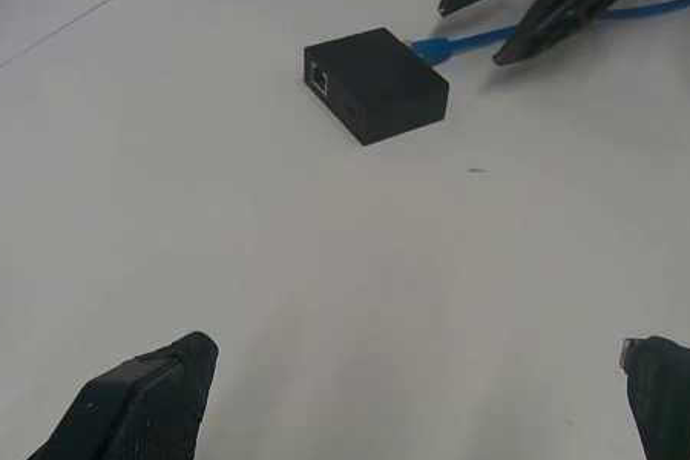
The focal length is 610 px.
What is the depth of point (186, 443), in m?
0.09
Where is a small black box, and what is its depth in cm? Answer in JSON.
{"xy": [370, 77], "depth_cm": 25.5}
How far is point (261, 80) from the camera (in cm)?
27.3
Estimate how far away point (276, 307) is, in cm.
19.8
